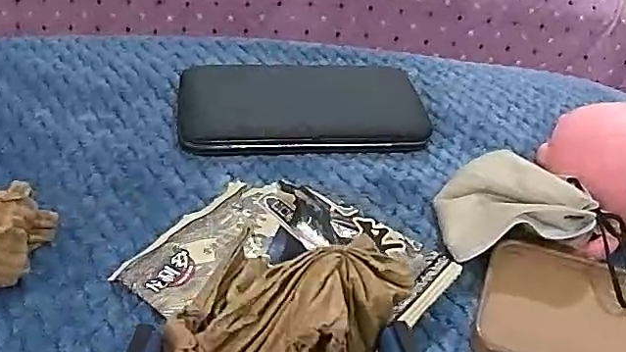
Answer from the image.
Input: If I want a cropped picture showing the torn snack wrapper without the crumpled brown paper wad, should I cut from the left or right side?
Options: right | left
Output: right
Input: From the camera's view, which side of the crumpled brown paper wad should you push, right or left, to slide it toward the torn snack wrapper?
Options: left | right
Output: right
Input: Would cropping away the left half of the photo leave the tipped pink cup in it?
Options: no | yes
Output: yes
Input: Name the side of the grey cloth pouch where the tipped pink cup isn't, left or right.
Options: right | left
Output: left
Input: Suppose the gripper picks items starting from the bottom of the frame and working up. Which of the grey cloth pouch or the crumpled brown paper wad does it pick second?
Options: the crumpled brown paper wad | the grey cloth pouch
Output: the grey cloth pouch
